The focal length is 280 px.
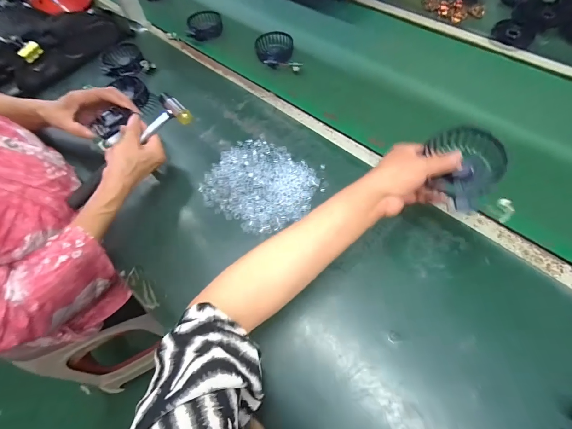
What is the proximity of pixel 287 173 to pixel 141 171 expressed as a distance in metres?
0.233

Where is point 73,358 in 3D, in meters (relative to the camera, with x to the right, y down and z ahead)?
(-0.526, 0.357, 0.703)

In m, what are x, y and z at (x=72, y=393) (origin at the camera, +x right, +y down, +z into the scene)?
(-0.759, 0.637, 1.013)

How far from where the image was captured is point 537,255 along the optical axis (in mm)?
411

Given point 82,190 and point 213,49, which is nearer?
point 82,190

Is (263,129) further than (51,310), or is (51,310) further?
(263,129)

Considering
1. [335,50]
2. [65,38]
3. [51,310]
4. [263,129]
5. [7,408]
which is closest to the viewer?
[51,310]

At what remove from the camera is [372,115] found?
548 mm

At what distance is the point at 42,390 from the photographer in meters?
1.007

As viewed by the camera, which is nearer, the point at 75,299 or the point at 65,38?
the point at 75,299

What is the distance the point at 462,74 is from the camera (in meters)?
0.704

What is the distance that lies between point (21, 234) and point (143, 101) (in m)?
0.346

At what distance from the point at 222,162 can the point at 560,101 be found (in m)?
0.764

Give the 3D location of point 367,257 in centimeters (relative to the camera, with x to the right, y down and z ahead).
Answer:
(12.2, 6.5, 42.7)

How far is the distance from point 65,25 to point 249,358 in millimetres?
836

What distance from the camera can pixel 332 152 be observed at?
1.710 feet

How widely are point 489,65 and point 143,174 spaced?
78.4cm

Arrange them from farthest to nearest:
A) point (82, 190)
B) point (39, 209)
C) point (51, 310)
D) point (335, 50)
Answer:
point (335, 50) → point (82, 190) → point (39, 209) → point (51, 310)

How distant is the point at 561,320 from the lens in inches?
13.96

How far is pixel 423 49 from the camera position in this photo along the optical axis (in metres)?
0.724

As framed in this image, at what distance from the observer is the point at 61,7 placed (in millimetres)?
775

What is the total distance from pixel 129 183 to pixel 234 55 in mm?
442

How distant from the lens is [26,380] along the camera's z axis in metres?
1.001
